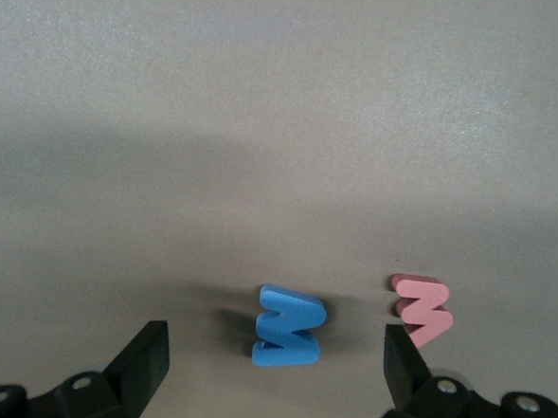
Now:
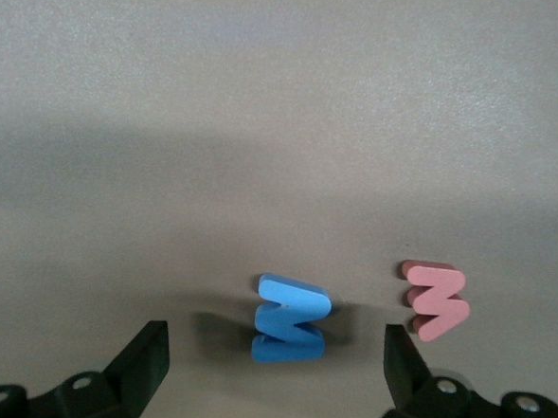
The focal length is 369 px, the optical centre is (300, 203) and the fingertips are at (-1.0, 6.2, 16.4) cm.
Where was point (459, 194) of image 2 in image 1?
[445, 214]
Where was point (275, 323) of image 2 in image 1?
[274, 330]
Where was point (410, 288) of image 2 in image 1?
[399, 300]
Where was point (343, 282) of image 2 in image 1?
[337, 293]
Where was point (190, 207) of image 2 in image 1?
[188, 211]
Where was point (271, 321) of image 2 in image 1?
[270, 329]
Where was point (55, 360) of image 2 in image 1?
[55, 358]
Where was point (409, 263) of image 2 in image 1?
[398, 277]
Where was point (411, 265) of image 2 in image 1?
[400, 279]
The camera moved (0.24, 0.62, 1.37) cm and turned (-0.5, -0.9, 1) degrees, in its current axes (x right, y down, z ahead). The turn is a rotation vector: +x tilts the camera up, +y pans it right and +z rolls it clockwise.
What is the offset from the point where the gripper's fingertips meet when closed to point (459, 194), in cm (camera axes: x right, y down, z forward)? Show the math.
Same point in image 1: (445, 214)
Lens distortion: small
With the camera's turn undone = (445, 214) rotated by (0.5, 0.9, -1) degrees = (452, 208)
Disparity in y = 208 - 194 = 14 px
Pixels from centre = 208 - 203 = 5 px
Depth = (focal length * move down - pixels from centre * move ahead) / disparity = (369 * 0.62 - 5 * 1.37) / 14 = (228.78 - 6.85) / 14 = 221.93 / 14 = 15.9 cm
Right of the camera = (x - centre x) * depth / focal length = (459 - 300) * 15.9 / 369 = 6.9 cm
Down from the camera = (y - centre y) * depth / focal length = (194 - 203) * 15.9 / 369 = -0.4 cm
From the fingertips = (right, down, depth) - fingertips = (6.9, -0.4, 15.9) - (-1.0, 6.2, 16.4) = (7.9, -6.6, -0.5) cm
Is that point where the fingertips would close? no
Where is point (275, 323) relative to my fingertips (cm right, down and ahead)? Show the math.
Same point in image 1: (274, 330)
Lens distortion: small
With the camera's turn undone = (274, 330) rotated by (0.5, 0.9, -1) degrees = (282, 327)
Disparity in x = 282 - 275 = 7 px, too small to triangulate
Estimated depth: about 15.4 cm
Right of the camera = (x - centre x) * depth / focal length = (275 - 300) * 15.4 / 369 = -1.0 cm
Down from the camera = (y - centre y) * depth / focal length = (323 - 203) * 15.4 / 369 = 5.0 cm
From the fingertips = (right, down, depth) - fingertips = (-1.0, 5.0, 15.4) - (-1.0, 6.2, 16.4) = (0.0, -1.2, -1.0) cm
Is that point where the fingertips would close? maybe
